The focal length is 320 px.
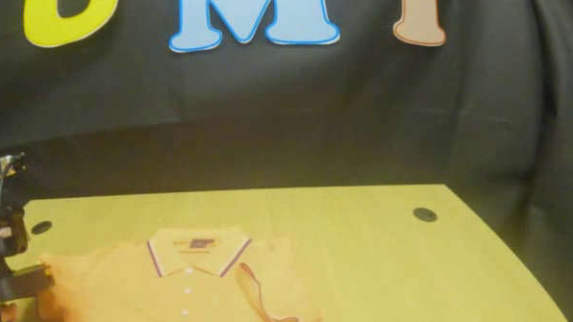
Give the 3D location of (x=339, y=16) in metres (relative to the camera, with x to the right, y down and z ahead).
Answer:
(0.121, -0.358, 0.589)

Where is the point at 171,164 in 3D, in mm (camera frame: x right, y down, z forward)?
(-259, 4, 666)

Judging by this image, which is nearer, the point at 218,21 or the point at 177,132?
the point at 218,21

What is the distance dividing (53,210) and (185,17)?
0.591 metres

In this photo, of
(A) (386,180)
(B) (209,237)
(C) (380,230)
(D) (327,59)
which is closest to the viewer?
(B) (209,237)

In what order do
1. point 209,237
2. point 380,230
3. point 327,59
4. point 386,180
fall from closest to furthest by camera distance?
1. point 209,237
2. point 380,230
3. point 327,59
4. point 386,180

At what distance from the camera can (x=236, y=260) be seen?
446mm

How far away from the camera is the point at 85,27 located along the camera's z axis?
52.4 centimetres

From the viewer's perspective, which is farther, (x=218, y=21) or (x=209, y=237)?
(x=218, y=21)

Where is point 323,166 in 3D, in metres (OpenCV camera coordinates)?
(0.086, 0.014, 0.708)

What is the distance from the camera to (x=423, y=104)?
26.45 inches

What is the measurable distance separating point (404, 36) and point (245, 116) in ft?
1.378

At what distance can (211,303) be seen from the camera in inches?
14.27

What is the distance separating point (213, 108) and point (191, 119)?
0.183 feet

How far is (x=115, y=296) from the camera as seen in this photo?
350mm

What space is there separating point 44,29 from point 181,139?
1.634ft

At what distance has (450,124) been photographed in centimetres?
69.2

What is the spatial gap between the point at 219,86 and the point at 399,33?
0.421m

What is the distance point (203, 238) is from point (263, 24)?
49.7 cm

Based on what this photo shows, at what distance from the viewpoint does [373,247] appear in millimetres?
495

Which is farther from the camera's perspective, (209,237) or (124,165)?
(124,165)

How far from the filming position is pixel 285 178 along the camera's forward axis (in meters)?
0.708

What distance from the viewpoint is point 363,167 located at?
719mm
